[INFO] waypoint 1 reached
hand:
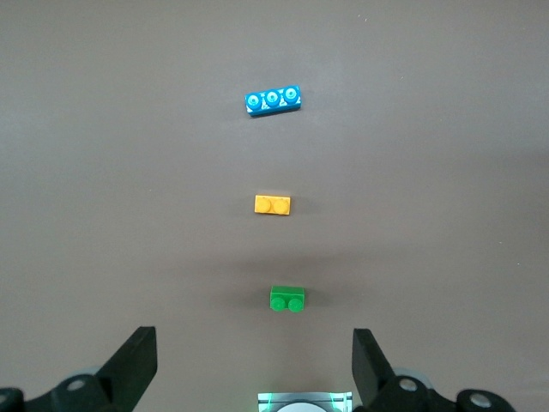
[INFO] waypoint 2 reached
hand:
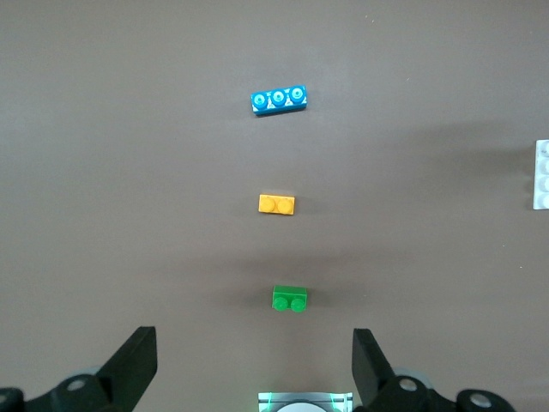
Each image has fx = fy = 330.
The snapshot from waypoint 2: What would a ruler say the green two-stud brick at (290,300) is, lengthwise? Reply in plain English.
Around 64 millimetres long.
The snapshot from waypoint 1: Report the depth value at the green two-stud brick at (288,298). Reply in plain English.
Approximately 618 millimetres.
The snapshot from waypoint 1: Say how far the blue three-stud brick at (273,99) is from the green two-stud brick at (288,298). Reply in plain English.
Around 356 millimetres, point to point.
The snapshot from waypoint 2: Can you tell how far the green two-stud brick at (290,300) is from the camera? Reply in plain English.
Somewhere near 618 millimetres.
